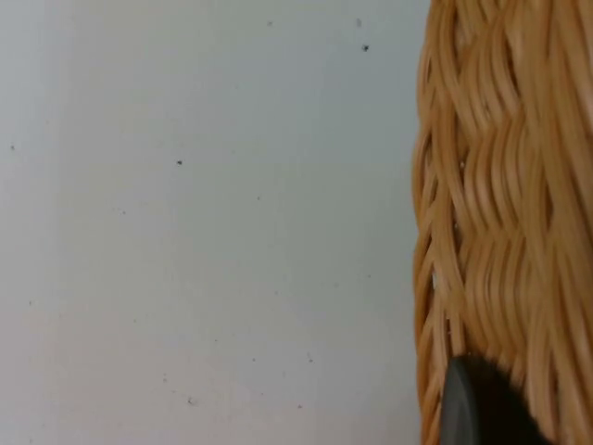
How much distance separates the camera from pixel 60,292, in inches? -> I'd estimate 7.1 inches.
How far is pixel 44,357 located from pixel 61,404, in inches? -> 0.6 inches or so.
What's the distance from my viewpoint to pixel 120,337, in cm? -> Maybe 18.8 centimeters.
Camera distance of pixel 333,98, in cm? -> 23.4 centimeters or so.
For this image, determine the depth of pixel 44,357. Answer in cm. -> Maybe 17.7 centimeters.
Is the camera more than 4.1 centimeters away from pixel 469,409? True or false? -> True
